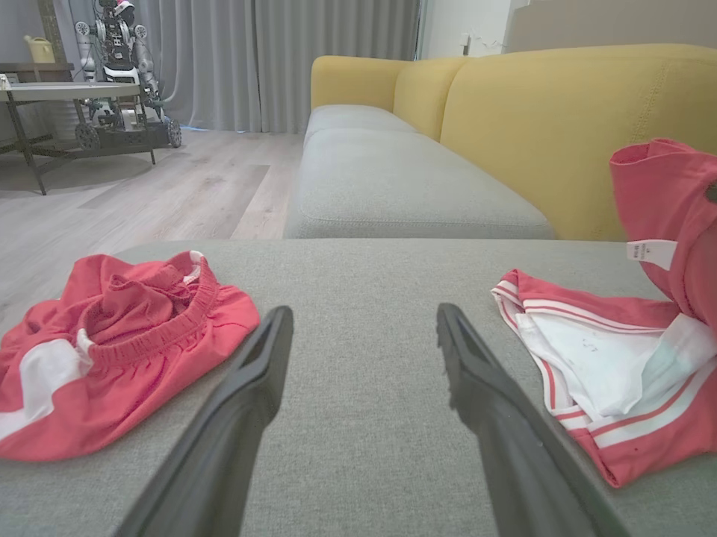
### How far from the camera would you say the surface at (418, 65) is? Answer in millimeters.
About 2182 millimeters.

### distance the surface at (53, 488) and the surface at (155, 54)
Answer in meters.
About 4.122 meters.

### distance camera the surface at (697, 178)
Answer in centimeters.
About 21.4 centimeters.

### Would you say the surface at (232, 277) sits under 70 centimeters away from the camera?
Yes.

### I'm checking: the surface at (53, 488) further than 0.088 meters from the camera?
Yes.

